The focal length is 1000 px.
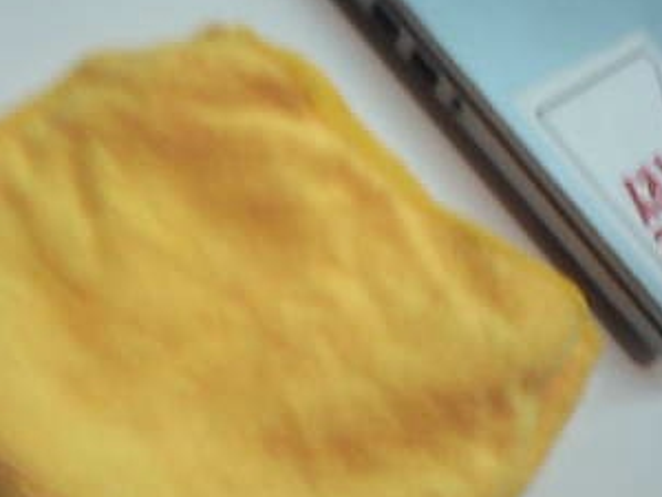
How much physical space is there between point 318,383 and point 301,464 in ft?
0.063

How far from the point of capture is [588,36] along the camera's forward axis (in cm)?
36.0

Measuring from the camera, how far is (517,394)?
0.245m

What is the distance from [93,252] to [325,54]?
12.6 centimetres

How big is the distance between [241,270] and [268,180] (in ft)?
0.080

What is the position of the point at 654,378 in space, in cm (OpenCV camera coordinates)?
(10.2, 4.1, 31.6)

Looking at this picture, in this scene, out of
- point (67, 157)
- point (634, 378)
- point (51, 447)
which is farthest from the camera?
point (634, 378)

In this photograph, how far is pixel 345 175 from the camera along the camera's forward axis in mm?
257

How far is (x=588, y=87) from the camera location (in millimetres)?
343

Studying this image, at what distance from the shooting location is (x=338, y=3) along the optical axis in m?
0.338

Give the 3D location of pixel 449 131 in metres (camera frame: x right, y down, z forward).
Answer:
(0.039, -0.039, 0.331)

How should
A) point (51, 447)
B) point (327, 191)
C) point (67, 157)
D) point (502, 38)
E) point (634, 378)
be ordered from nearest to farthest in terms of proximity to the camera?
point (51, 447) → point (67, 157) → point (327, 191) → point (634, 378) → point (502, 38)

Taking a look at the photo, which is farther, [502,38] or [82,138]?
[502,38]

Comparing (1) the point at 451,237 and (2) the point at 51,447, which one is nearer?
(2) the point at 51,447

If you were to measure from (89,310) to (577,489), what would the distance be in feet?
0.475

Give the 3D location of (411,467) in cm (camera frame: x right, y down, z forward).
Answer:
(1.8, 5.0, 22.8)

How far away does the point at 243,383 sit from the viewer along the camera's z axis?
228 millimetres

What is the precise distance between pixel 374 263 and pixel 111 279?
65mm

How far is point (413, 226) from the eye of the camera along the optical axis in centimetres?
25.9

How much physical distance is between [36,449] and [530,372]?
0.388 ft

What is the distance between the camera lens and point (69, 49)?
0.898ft

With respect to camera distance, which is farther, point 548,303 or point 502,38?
point 502,38

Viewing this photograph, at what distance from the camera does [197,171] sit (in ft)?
0.794
